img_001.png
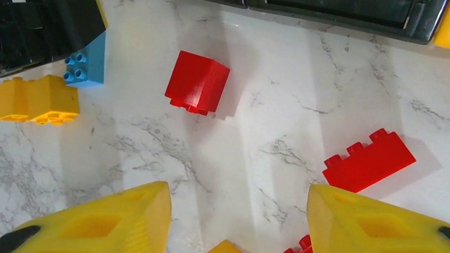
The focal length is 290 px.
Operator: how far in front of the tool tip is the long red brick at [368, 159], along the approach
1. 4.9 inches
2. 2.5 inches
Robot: 2.
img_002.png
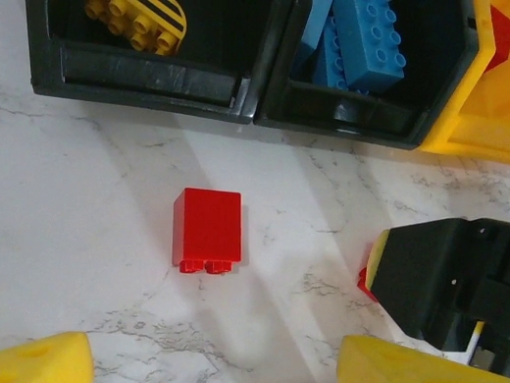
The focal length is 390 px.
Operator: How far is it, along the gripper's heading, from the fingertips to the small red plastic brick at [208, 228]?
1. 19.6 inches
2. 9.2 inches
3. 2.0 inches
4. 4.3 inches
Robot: 4.
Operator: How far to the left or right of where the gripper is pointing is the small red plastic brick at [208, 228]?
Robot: 0.2 inches left
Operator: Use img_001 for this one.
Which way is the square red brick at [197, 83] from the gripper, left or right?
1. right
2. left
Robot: 2.
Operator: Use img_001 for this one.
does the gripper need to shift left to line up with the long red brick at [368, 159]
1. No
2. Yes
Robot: 1.
